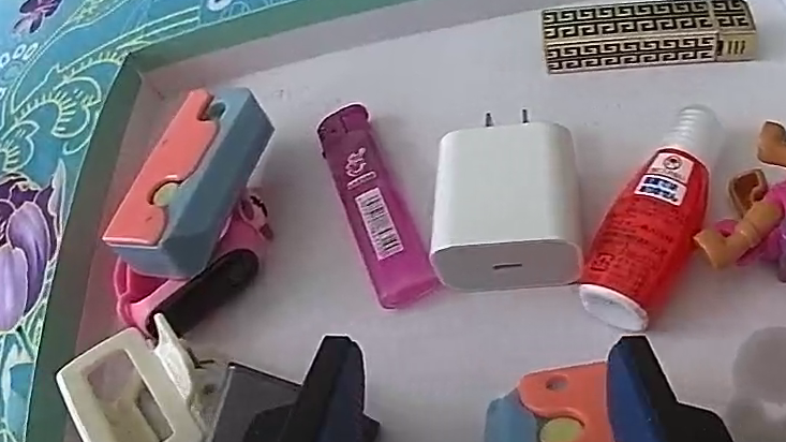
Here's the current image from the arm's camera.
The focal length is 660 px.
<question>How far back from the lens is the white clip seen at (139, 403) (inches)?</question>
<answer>6.7</answer>
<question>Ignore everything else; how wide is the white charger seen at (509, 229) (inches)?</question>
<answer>1.6</answer>
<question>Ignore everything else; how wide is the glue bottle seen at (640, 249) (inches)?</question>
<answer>1.0</answer>
